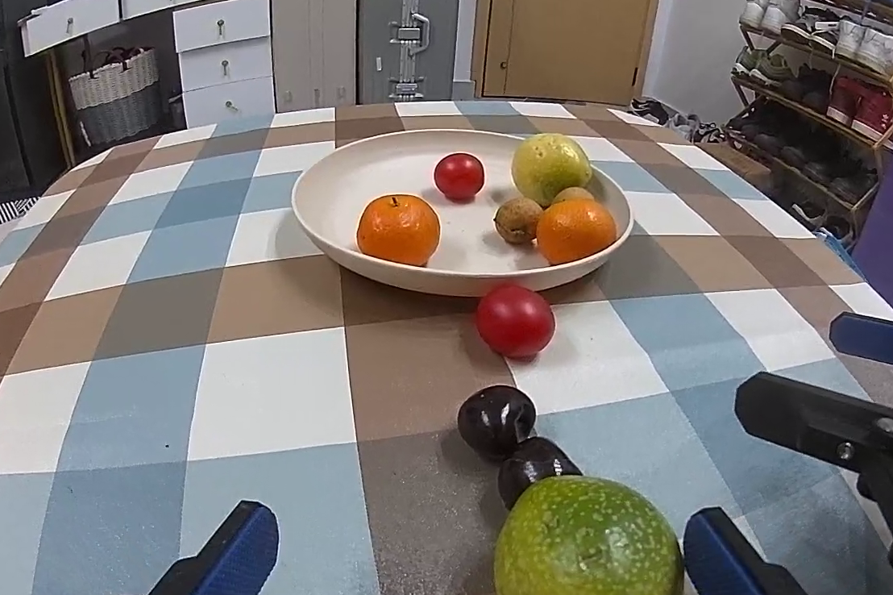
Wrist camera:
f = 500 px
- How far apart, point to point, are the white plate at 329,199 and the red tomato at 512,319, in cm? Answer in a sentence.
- The straight-line distance between the white plate at 329,199 and the red tomato at 512,319 is 16.6 cm.
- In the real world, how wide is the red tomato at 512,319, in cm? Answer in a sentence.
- The red tomato at 512,319 is approximately 3.3 cm in width.
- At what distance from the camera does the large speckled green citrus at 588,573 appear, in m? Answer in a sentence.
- The large speckled green citrus at 588,573 has a depth from the camera of 0.103 m.
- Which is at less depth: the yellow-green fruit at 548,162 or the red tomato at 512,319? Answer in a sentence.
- Between the yellow-green fruit at 548,162 and the red tomato at 512,319, the one closer to the camera is the red tomato.
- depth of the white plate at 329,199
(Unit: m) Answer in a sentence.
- The white plate at 329,199 has a depth from the camera of 0.291 m.
